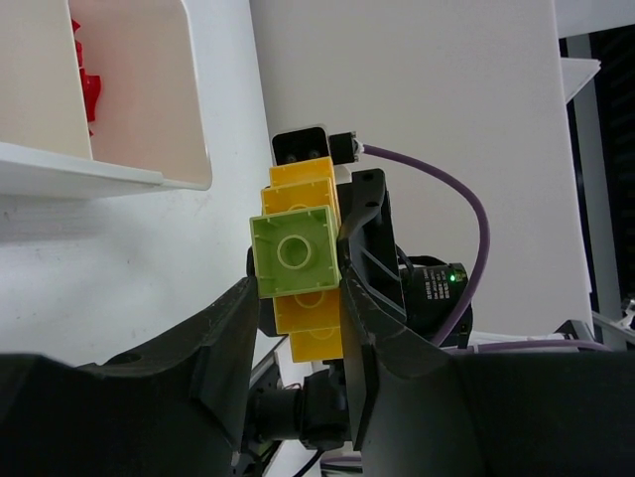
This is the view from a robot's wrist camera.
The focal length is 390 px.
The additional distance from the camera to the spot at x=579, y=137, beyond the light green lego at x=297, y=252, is 265.6 centimeters.
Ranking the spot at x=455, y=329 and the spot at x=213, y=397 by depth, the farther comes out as the spot at x=455, y=329.
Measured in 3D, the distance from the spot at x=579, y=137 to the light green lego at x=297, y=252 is 336.7 centimeters.
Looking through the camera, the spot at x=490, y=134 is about 69.7 centimeters away.
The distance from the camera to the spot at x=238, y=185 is 56.1 centimeters.
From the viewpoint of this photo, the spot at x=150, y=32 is 27.6 centimeters away.
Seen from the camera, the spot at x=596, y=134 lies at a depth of 278.7 centimeters.
